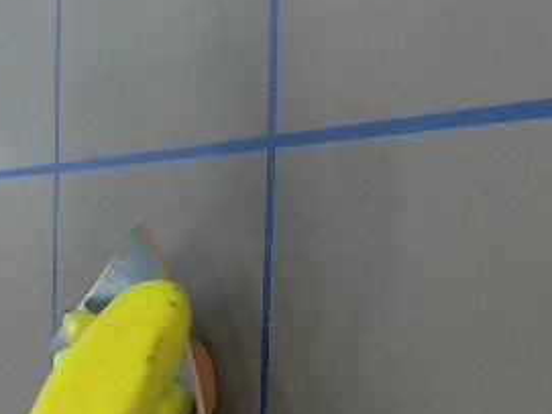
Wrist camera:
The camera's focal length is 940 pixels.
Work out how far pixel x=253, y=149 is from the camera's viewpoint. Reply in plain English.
The range from the camera to pixel x=253, y=149 is 73.5 centimeters.
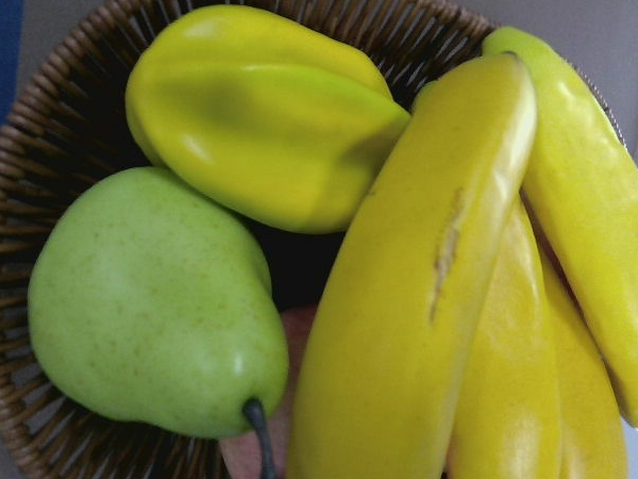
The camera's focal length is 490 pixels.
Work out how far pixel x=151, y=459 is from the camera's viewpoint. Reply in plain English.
The range from the camera to pixel x=151, y=459 is 18.5 centimeters.
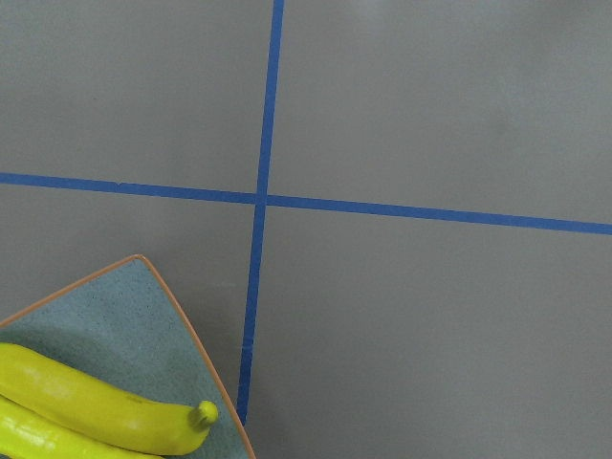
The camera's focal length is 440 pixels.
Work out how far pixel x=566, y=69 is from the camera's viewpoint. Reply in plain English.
The range from the camera to pixel x=566, y=69 is 43.1 centimeters.
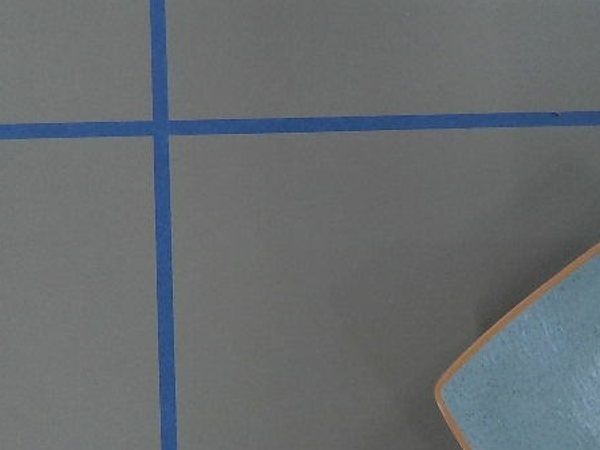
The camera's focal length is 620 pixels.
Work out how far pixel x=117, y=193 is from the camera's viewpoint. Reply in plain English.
The range from the camera to pixel x=117, y=193 is 41.1 centimeters.
